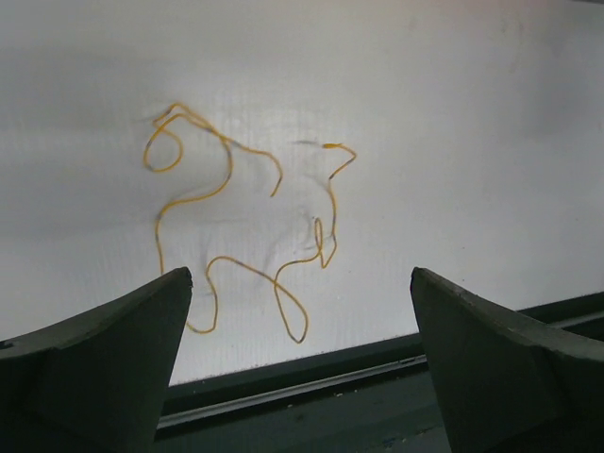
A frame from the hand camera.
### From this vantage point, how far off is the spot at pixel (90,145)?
0.186 m.

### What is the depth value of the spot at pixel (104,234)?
0.199 m.

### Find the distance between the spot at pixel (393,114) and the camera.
0.244 m.

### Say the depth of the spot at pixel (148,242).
0.208 m.

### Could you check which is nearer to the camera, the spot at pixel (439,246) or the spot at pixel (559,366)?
The spot at pixel (559,366).

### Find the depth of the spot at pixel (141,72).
0.186 m.

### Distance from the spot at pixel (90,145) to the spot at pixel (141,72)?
0.045 m.

